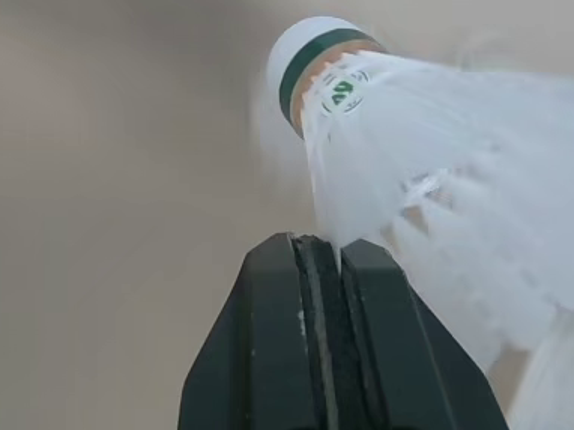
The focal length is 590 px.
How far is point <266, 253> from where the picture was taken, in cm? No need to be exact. 8
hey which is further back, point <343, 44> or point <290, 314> point <343, 44>
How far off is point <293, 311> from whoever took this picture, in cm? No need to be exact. 7
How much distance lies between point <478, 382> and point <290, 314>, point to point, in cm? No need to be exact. 2
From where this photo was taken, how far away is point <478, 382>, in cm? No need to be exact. 7
